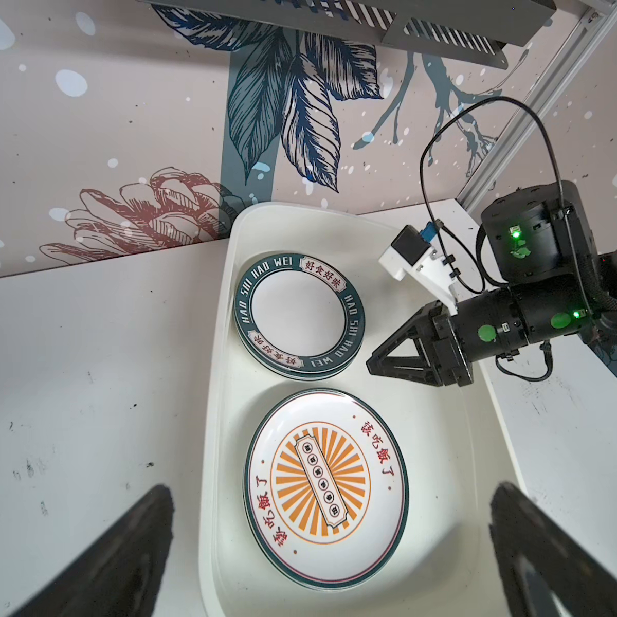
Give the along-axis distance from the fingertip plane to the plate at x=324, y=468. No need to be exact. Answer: about 8 inches
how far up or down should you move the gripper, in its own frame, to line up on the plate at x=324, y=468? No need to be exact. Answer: 10 inches down
